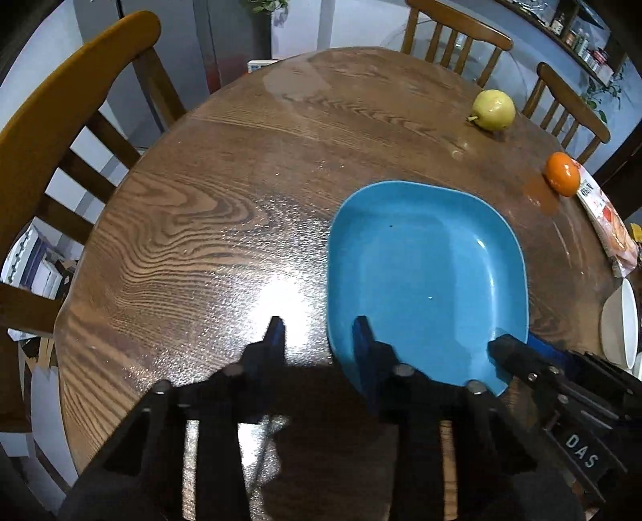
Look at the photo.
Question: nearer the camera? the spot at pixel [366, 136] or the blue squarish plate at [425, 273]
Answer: blue squarish plate at [425, 273]

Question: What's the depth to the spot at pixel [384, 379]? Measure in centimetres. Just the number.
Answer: 7.6

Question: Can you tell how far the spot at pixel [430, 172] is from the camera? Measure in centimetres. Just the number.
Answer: 18.5

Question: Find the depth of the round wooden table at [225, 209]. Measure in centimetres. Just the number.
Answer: 15.5

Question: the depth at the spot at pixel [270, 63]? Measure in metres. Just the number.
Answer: 0.713

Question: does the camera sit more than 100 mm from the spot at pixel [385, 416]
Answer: No

